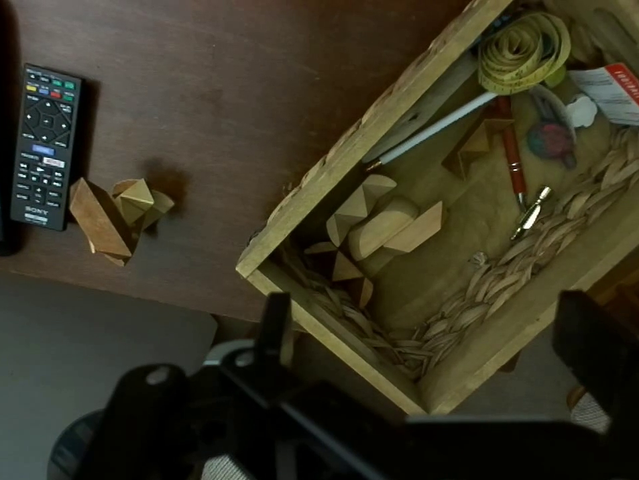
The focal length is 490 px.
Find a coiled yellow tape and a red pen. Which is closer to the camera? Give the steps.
Coiled yellow tape: pixel (525, 54), depth ≈ 36.5 cm
Red pen: pixel (513, 158), depth ≈ 42.4 cm
Depths: 36.5 < 42.4
Closer to the camera: coiled yellow tape
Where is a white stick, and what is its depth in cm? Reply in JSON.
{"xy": [437, 127], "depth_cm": 40.2}
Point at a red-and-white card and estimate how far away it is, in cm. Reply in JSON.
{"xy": [624, 94], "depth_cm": 35.7}
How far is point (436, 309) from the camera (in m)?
0.472
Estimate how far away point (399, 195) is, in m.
0.438
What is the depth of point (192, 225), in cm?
44.7
